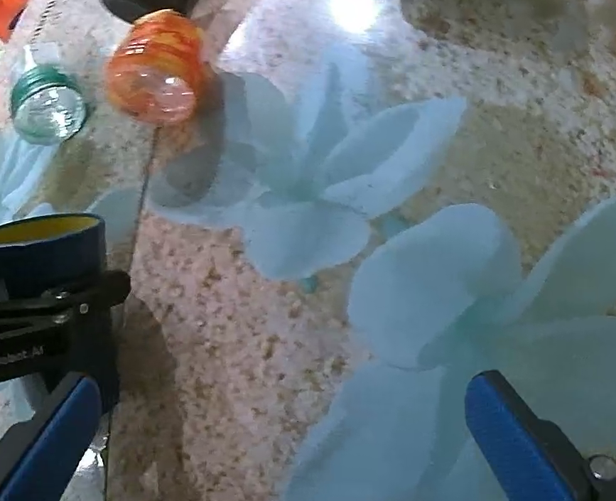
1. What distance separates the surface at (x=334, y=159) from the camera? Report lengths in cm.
Depth: 23.8 centimeters.
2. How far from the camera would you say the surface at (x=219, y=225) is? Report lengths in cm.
Roughly 25.3 centimeters from the viewpoint.
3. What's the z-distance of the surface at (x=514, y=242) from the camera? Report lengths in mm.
198 millimeters from the camera.
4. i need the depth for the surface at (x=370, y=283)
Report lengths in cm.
It's roughly 21.8 centimeters from the lens.
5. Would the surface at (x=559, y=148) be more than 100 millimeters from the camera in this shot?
yep
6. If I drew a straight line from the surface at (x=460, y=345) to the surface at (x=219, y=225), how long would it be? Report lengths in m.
Approximately 0.149 meters.
